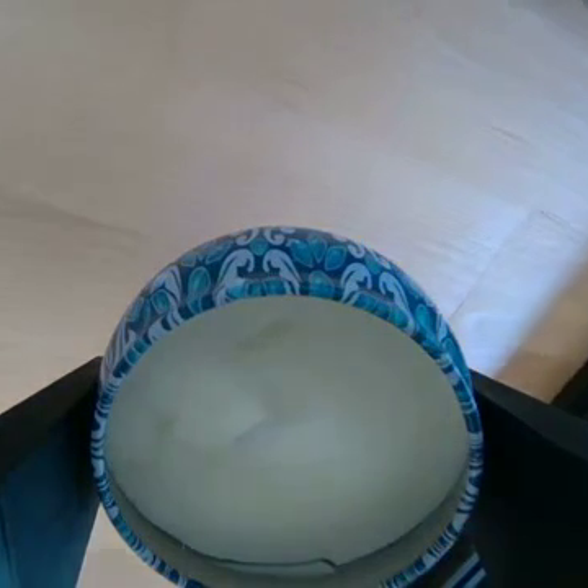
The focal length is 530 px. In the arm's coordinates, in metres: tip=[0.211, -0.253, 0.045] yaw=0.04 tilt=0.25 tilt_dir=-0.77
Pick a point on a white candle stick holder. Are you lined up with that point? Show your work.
White candle stick holder: at (289, 441)
Going straight down, the gripper lands at: (278, 382)
Error right in the picture ≈ -0.006 m (measured in the arm's xy plane; from this camera angle, the point appears right of the landing spot)
Error up in the picture ≈ 0.009 m (measured in the arm's xy plane; from this camera angle, the point appears below the landing spot)
Picture right, in the arm's axes = (cos(yaw), sin(yaw)) = (cos(0.04), sin(0.04)) = (0.999, 0.040)
Picture up, in the arm's axes = (-sin(yaw), cos(yaw)) = (-0.040, 0.999)
Move = error right * picture right + error up * picture up = -0.006 * (0.999, 0.040) + 0.009 * (-0.040, 0.999) = (-0.006, 0.009) m
Target = tip + move = (0.211, -0.253) + (-0.006, 0.009) = (0.205, -0.244) m
Length of the move = sqrt((-0.006)^2 + 0.009^2) = 0.011 m
Lined up (within 0.02 m)? 0.011 < 0.02, so yes
